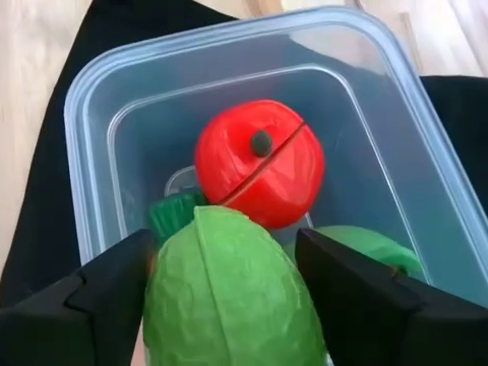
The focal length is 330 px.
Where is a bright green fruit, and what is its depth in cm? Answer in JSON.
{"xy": [231, 315], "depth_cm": 7.1}
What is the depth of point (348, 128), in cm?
15.1
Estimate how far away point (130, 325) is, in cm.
8.2
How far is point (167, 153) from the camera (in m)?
0.171
